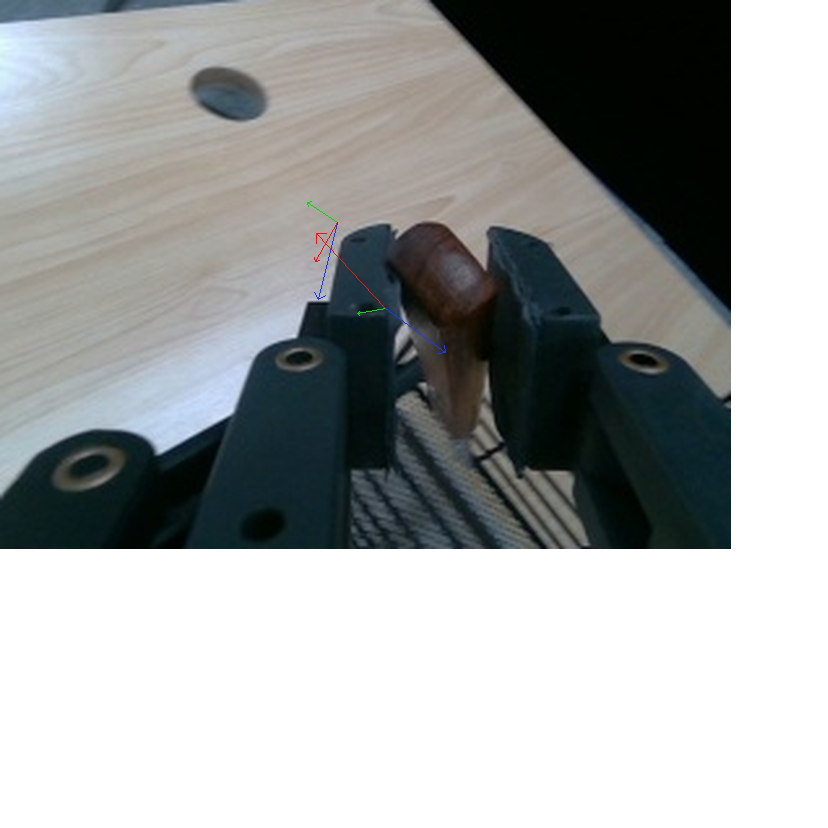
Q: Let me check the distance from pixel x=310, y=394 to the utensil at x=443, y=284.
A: 1.4 in
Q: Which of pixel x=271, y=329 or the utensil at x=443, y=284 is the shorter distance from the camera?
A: the utensil at x=443, y=284
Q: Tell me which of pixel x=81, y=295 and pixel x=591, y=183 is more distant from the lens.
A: pixel x=591, y=183
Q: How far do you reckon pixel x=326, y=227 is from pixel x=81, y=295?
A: 5.4 in
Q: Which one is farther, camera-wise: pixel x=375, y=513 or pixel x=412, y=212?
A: pixel x=412, y=212
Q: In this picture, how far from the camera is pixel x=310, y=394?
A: 2.7 in
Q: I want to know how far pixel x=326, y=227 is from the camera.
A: 13.6 in
